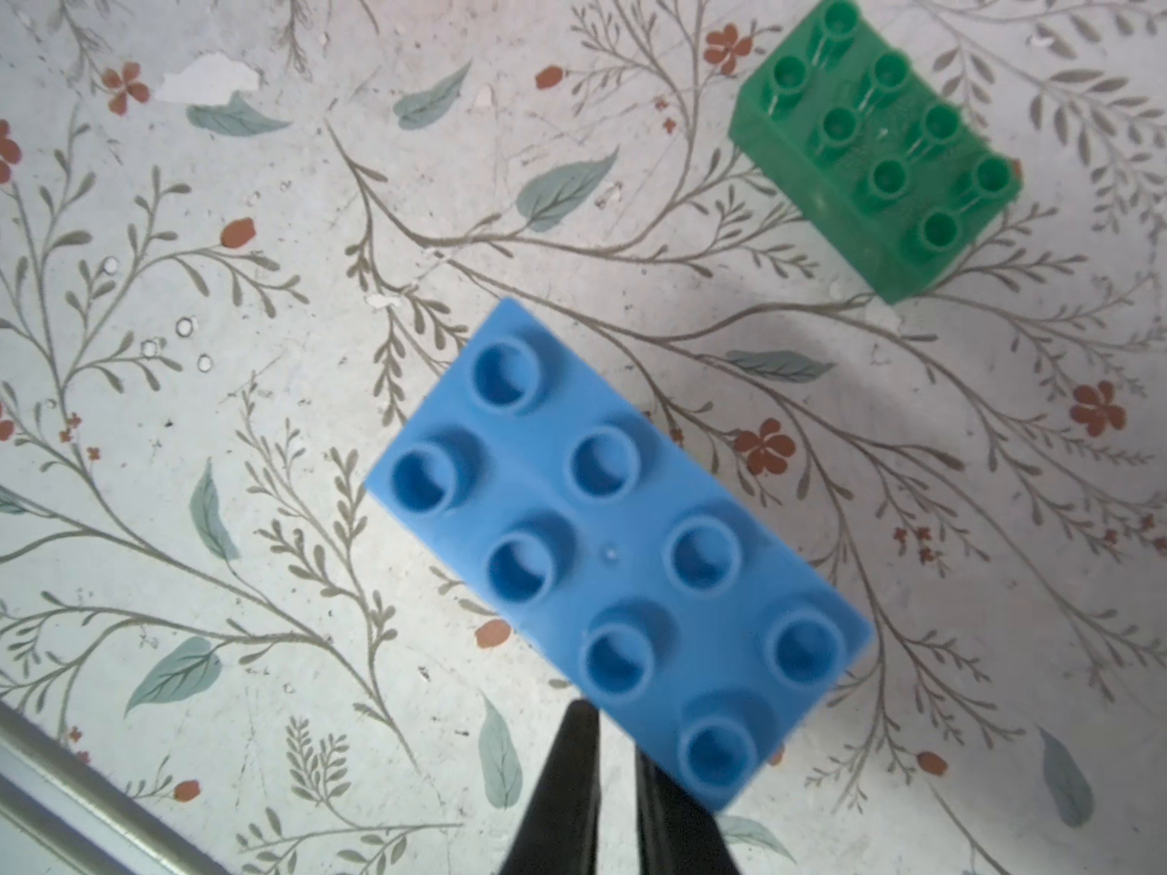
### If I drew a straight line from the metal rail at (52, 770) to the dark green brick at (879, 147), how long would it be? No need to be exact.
About 11 inches

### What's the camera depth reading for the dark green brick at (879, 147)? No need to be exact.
About 5 inches

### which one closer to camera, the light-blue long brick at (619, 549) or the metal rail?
The light-blue long brick

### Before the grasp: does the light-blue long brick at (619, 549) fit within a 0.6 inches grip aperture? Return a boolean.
False

